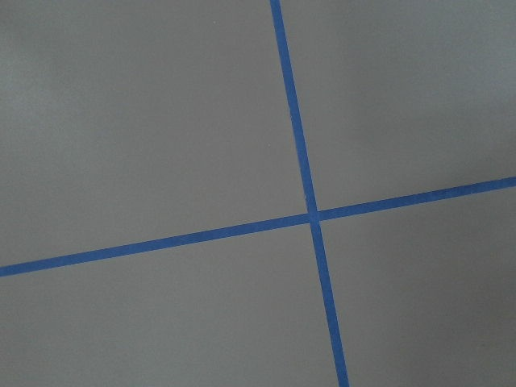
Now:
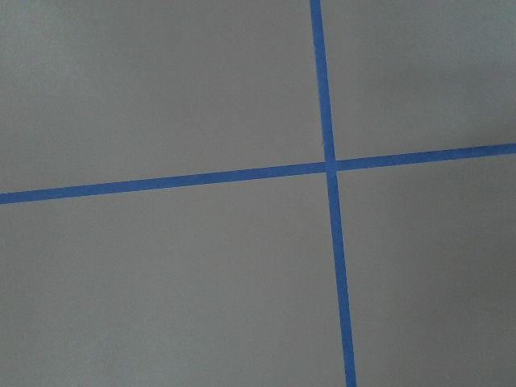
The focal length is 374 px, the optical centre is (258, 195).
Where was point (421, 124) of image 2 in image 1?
[394, 171]
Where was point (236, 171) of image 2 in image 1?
[225, 228]
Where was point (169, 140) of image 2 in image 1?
[160, 204]
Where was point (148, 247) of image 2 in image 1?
[146, 307]
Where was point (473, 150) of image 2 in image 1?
[447, 191]
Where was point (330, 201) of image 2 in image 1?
[316, 250]
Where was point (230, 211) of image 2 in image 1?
[222, 267]
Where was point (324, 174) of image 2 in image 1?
[308, 225]
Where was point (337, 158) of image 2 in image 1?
[319, 209]
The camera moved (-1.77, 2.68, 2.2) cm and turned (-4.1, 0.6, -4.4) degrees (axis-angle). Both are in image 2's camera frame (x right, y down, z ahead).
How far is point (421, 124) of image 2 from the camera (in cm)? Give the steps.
Match in image 1: (394, 171)
Lens distortion: small
With the camera's turn undone = (394, 171) rotated by (4.1, -0.6, 4.4) degrees = (393, 155)
Parallax in y = 155 − 124 = 31 px
Pixels from centre = 155 − 195 = -40 px
Depth = (focal length × move down − pixels from centre × move ahead) ÷ parallax = (374 × 2.68 − (-40) × 2.2) ÷ 31 = (1002.32 − (-88)) ÷ 31 = 1090.32 ÷ 31 = 35.2 cm
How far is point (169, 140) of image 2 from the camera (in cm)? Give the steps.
Match in image 1: (160, 204)
Lens distortion: small
With the camera's turn undone = (160, 204) rotated by (4.1, -0.6, 4.4) degrees = (156, 170)
Parallax in y = 170 − 140 = 30 px
Pixels from centre = 170 − 195 = -25 px
Depth = (focal length × move down − pixels from centre × move ahead) ÷ parallax = (374 × 2.68 − (-25) × 2.2) ÷ 30 = (1002.32 − (-55)) ÷ 30 = 1057.32 ÷ 30 = 35.2 cm
